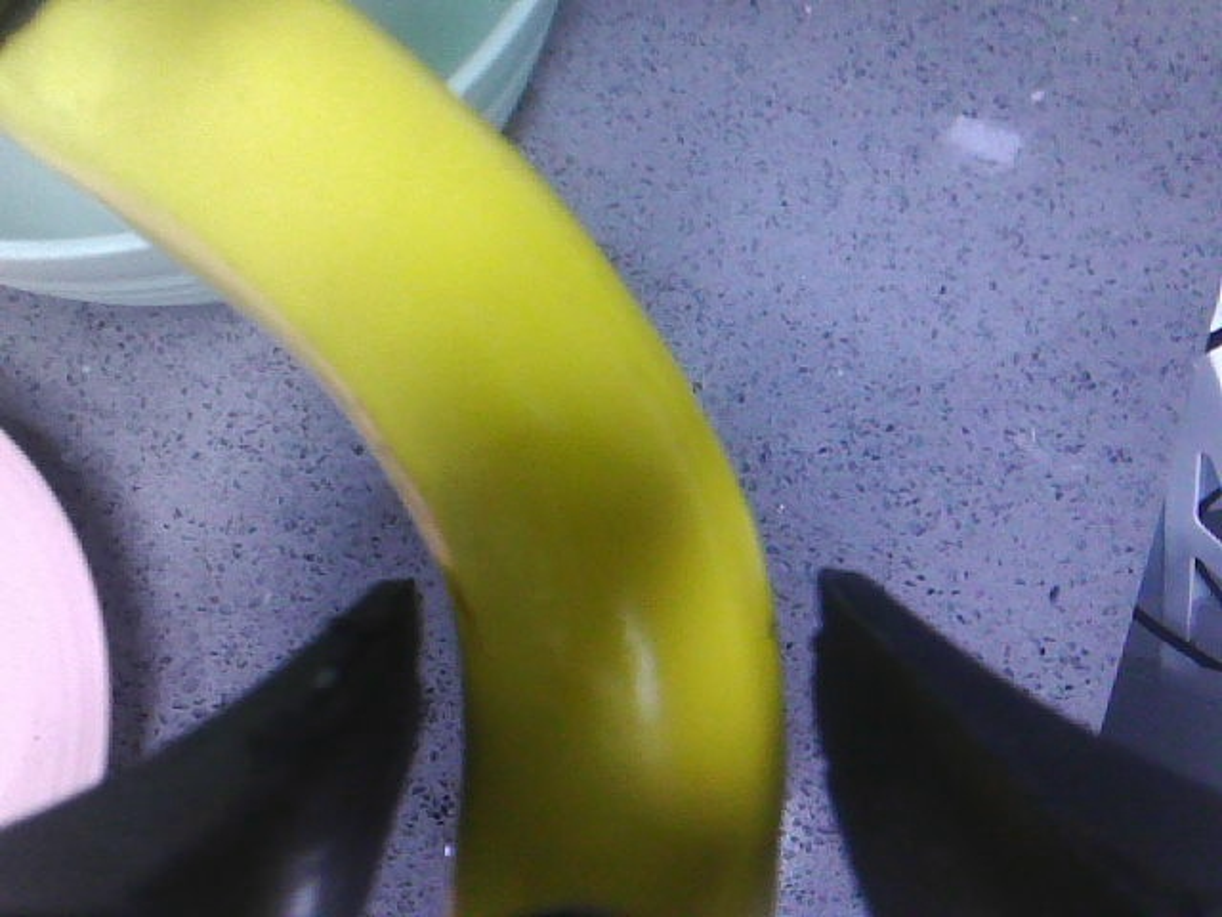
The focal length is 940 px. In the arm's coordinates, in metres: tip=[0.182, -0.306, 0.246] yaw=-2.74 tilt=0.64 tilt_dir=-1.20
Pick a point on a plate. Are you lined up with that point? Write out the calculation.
Plate: pixel (52, 639)
Where the gripper would land if it went straight down: (609, 688)
Gap right in the picture ≈ -0.121 m
Gap up in the picture ≈ 0.008 m
Picture right, in the arm's axes = (cos(yaw), sin(yaw)) = (cos(-2.74), sin(-2.74)) = (-0.920, -0.391)
Picture up, in the arm's axes = (-sin(yaw), cos(yaw)) = (0.391, -0.920)
Move = gap right · picture right + gap up · picture up = -0.121 · (-0.920, -0.391) + 0.008 · (0.391, -0.920) = (0.114, 0.040) m
Goal = tip + move = (0.182, -0.306) + (0.114, 0.040) = (0.296, -0.266) m
Distance to move = √(0.114² + 0.040²) = 0.121 m
Lined up (within 0.02 m)? 0.121 ≥ 0.02, so no
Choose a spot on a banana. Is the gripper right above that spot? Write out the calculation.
Banana: pixel (264, 134)
Where the gripper would land if it went straight down: (609, 688)
Gap right in the picture ≈ -0.038 m
Gap up in the picture ≈ 0.053 m
Picture right, in the arm's axes = (cos(yaw), sin(yaw)) = (cos(-2.74), sin(-2.74)) = (-0.920, -0.391)
Picture up, in the arm's axes = (-sin(yaw), cos(yaw)) = (0.391, -0.920)
Move = gap right · picture right + gap up · picture up = -0.038 · (-0.920, -0.391) + 0.053 · (0.391, -0.920) = (0.056, -0.034) m
Goal = tip + move = (0.182, -0.306) + (0.056, -0.034) = (0.238, -0.340) m
Distance to move = √(0.056² + (-0.034)²) = 0.066 m
Lined up (within 0.02 m)? 0.066 ≥ 0.02, so no
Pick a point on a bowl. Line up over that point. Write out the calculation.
Bowl: pixel (65, 249)
Where the gripper would land if it went straight down: (609, 688)
Gap right in the picture ≈ -0.096 m
Gap up in the picture ≈ 0.072 m
Picture right, in the arm's axes = (cos(yaw), sin(yaw)) = (cos(-2.74), sin(-2.74)) = (-0.920, -0.391)
Picture up, in the arm's axes = (-sin(yaw), cos(yaw)) = (0.391, -0.920)
Move = gap right · picture right + gap up · picture up = -0.096 · (-0.920, -0.391) + 0.072 · (0.391, -0.920) = (0.116, -0.029) m
Goal = tip + move = (0.182, -0.306) + (0.116, -0.029) = (0.298, -0.335) m
Distance to move = √(0.116² + (-0.029)²) = 0.120 m
Lined up before moving (within 0.02 m)? 0.120 ≥ 0.02, so no
